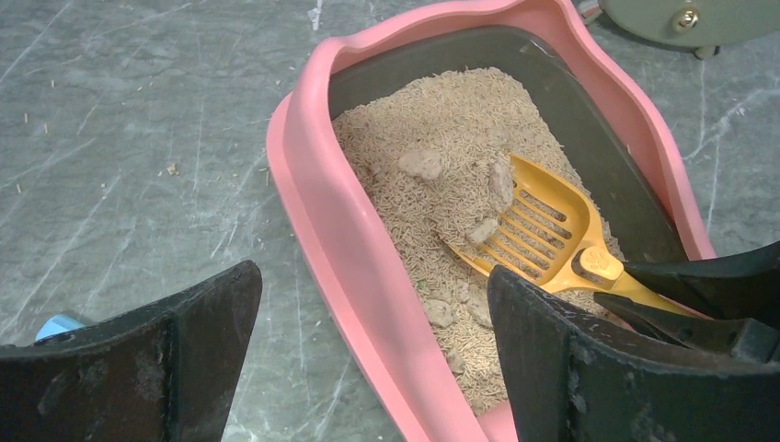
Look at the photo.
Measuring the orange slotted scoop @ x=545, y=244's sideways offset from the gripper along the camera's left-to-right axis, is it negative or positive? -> Positive.
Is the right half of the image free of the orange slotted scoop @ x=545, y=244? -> No.
